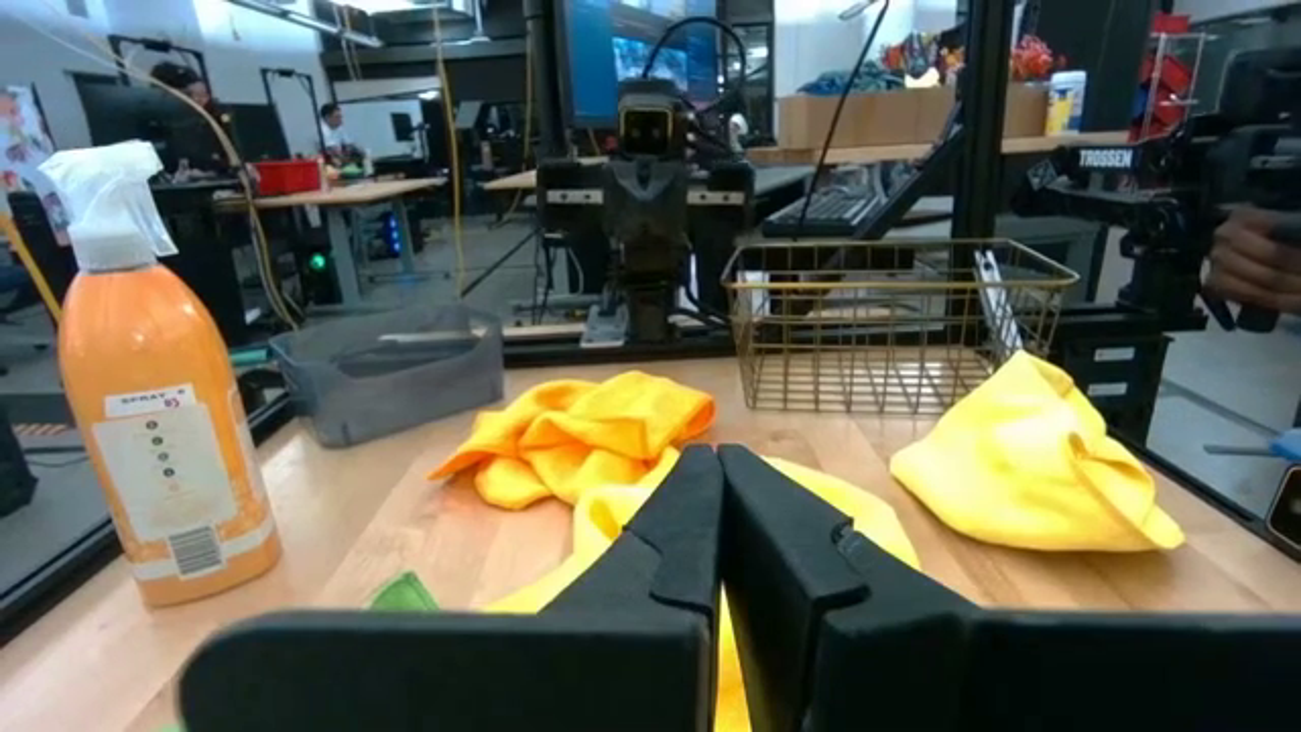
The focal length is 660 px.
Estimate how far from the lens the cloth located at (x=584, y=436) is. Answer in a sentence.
The cloth located at (x=584, y=436) lies at roughly 19.2 in from the camera.

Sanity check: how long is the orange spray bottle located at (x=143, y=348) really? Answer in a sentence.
Taking its longest dimension, the orange spray bottle located at (x=143, y=348) measures about 10.0 in.

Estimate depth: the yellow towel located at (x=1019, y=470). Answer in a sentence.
The yellow towel located at (x=1019, y=470) is at a depth of 14.9 in.

